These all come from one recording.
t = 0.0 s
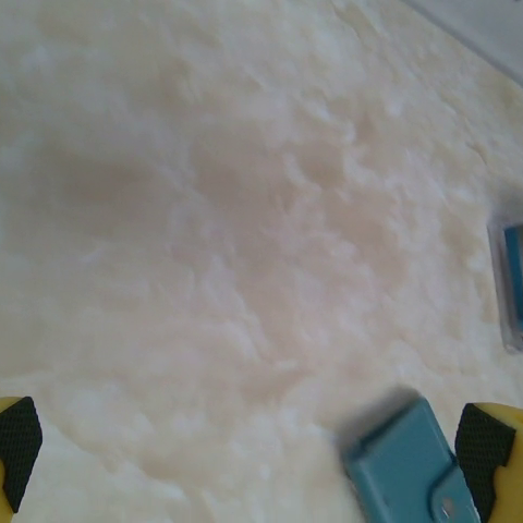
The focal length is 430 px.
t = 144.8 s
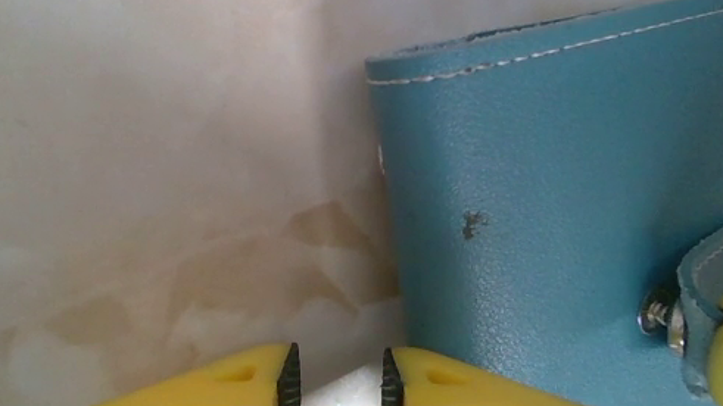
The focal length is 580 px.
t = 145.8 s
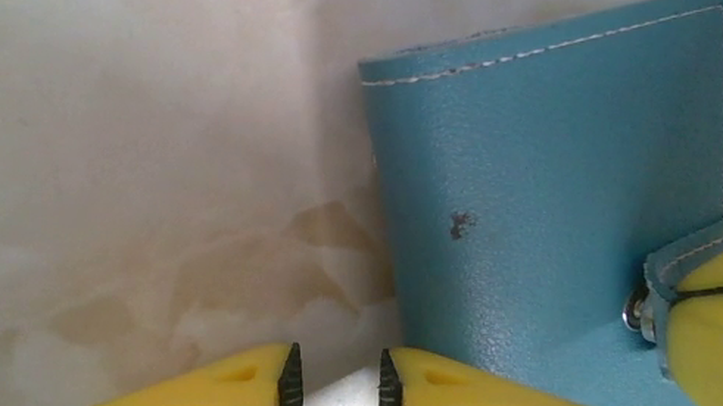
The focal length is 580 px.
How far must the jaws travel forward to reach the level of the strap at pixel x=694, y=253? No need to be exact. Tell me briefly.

About 12 mm.

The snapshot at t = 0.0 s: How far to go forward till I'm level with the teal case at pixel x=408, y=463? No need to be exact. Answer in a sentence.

It's 97 mm.

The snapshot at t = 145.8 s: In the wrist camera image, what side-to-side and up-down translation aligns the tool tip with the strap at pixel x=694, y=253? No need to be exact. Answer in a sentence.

The offset is 59 mm to the right and 15 mm up.

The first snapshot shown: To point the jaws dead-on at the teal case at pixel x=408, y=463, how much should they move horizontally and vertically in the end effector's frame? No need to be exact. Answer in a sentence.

That's 90 mm to the right and 132 mm down.

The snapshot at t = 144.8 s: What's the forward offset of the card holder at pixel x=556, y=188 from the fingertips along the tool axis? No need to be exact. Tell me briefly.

Approximately 6 mm.

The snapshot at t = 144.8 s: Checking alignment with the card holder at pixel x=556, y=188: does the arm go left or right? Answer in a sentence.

For the card holder at pixel x=556, y=188, it's right.

